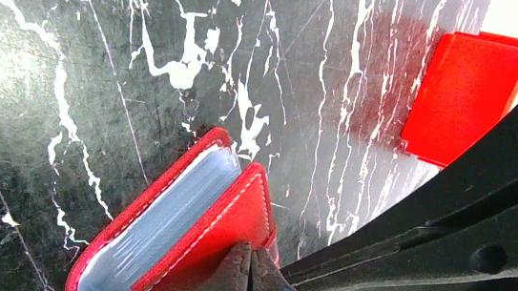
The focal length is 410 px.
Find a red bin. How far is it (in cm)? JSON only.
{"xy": [468, 90], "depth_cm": 36.7}
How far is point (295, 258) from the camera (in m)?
0.284
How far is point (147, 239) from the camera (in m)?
0.125
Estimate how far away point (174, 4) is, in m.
0.113
